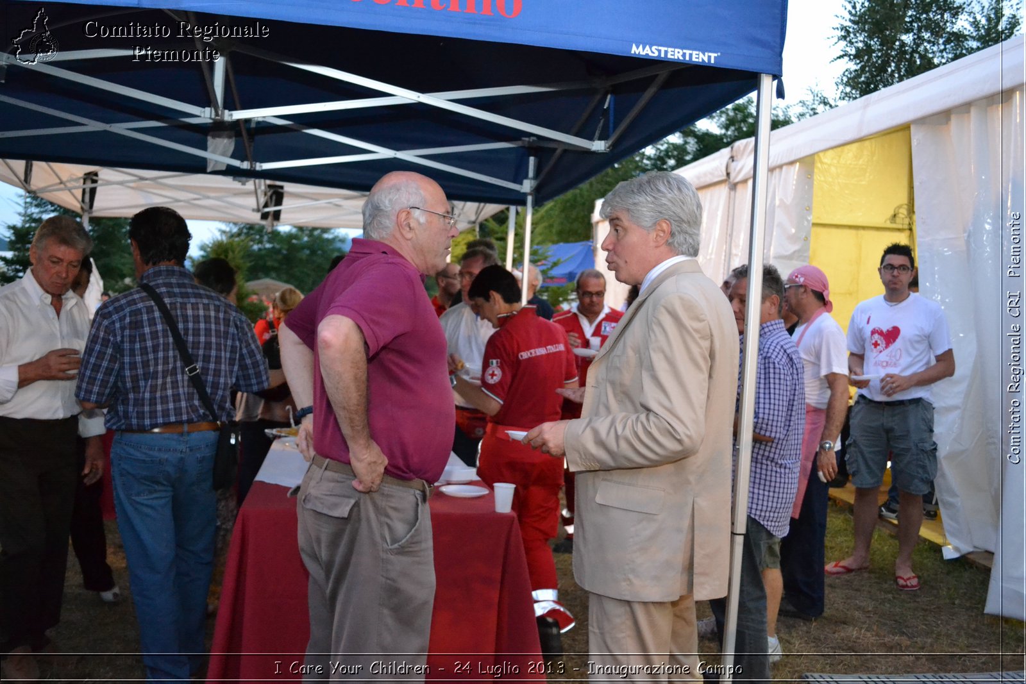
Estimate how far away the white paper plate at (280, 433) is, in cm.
378.7
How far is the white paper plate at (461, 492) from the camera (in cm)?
293.6
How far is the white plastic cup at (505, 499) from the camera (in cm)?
275.0
